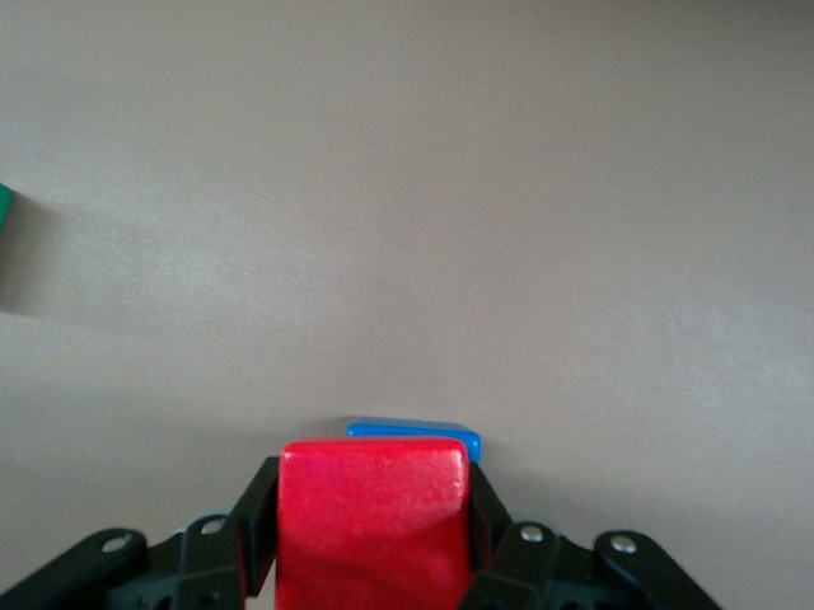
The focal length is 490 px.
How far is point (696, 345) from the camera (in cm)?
23.8
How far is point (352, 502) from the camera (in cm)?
12.8
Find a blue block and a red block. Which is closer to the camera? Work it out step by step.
Blue block: pixel (365, 426), depth ~ 18.9 cm
Red block: pixel (372, 508), depth ~ 12.7 cm
Comparison: 12.7 < 18.9
Answer: red block
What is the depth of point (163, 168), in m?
0.24
